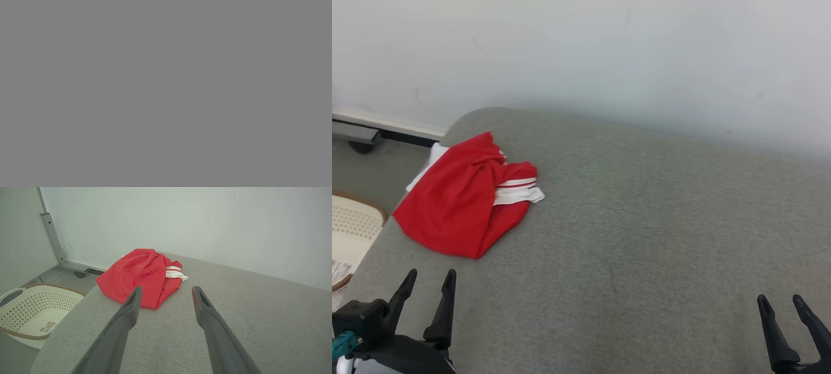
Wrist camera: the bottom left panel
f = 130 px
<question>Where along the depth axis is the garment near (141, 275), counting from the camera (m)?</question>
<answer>Estimated at 0.274 m.</answer>
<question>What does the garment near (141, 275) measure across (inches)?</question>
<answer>My estimate is 6.0 in.</answer>
